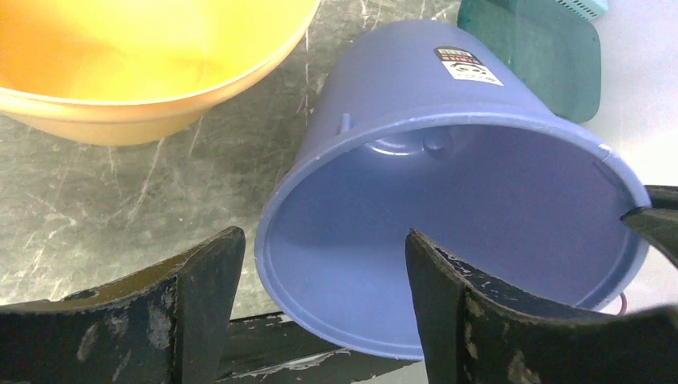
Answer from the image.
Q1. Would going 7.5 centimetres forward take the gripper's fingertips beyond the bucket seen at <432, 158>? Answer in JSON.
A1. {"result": false}

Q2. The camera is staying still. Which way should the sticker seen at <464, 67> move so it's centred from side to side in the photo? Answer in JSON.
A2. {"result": "left"}

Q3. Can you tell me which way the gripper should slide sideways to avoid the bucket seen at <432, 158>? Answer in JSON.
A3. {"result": "left"}

